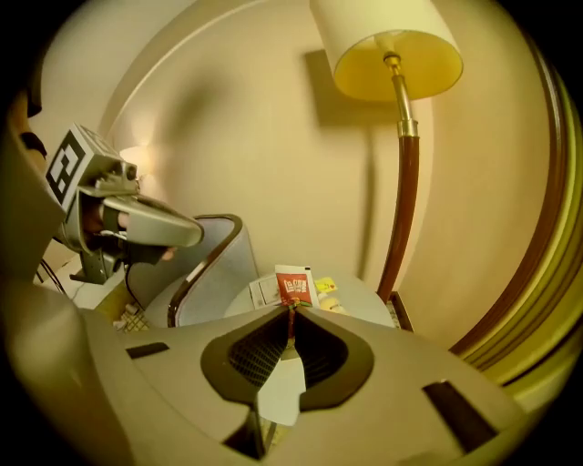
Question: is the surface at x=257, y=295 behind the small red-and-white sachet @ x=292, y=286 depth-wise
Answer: yes

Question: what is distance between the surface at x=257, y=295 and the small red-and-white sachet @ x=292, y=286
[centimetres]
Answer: 36.0 centimetres

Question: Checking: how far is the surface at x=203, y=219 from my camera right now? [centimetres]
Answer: 84.2 centimetres

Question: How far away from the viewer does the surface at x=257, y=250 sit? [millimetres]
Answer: 927 millimetres

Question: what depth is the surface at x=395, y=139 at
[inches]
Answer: 18.6 inches

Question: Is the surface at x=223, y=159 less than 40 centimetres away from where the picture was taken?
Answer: no

